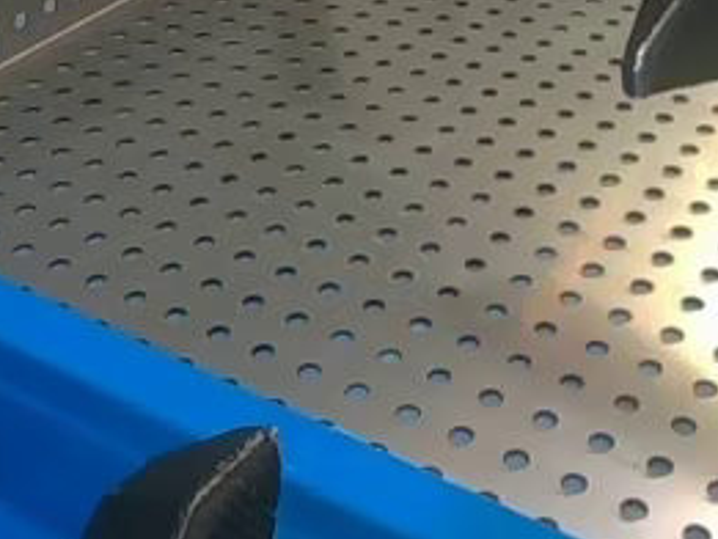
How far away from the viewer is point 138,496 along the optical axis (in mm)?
85

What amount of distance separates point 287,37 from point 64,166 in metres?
0.115

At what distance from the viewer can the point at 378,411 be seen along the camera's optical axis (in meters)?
0.265

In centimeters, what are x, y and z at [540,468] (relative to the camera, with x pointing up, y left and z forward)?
(-4.7, -4.2, 24.7)

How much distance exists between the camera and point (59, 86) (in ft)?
1.339

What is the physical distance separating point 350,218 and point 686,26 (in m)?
0.182

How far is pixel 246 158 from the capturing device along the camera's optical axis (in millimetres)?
360

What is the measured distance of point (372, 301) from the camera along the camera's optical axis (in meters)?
0.299

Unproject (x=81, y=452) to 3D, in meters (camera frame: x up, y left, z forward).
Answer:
(-0.034, 0.051, 0.202)

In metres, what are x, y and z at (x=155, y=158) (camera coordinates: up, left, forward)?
(0.036, 0.066, 0.368)

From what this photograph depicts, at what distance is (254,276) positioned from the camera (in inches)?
12.14

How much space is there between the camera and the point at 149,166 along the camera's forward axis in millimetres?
360

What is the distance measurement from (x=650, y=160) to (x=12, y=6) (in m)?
0.242

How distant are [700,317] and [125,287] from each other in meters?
0.159

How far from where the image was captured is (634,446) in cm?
25.1

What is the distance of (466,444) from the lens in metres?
0.255

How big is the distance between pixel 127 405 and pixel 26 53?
0.278 metres

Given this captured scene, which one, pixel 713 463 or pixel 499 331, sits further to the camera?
pixel 499 331

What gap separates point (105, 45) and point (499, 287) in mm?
210
